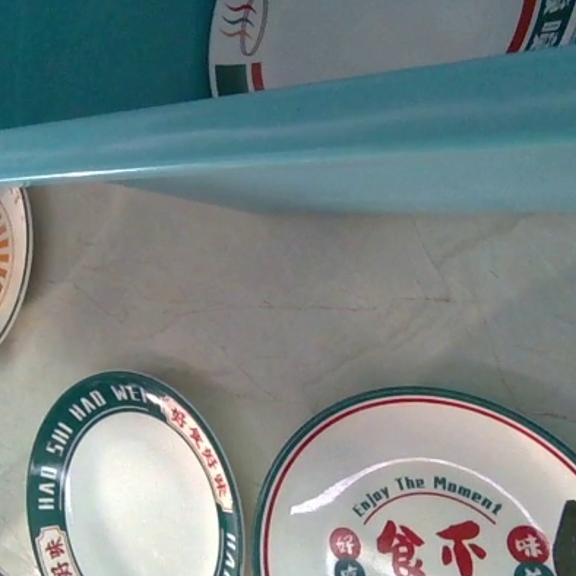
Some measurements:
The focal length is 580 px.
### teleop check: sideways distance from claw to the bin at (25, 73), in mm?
My estimate is 99 millimeters left.

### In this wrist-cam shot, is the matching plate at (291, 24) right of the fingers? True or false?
True

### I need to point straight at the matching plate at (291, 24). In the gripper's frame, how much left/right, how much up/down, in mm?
It's 12 millimeters right and 78 millimeters up.

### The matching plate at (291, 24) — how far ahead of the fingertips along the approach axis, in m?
0.264 meters ahead.

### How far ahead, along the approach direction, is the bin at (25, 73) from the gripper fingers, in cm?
Around 18.3 centimeters forward.

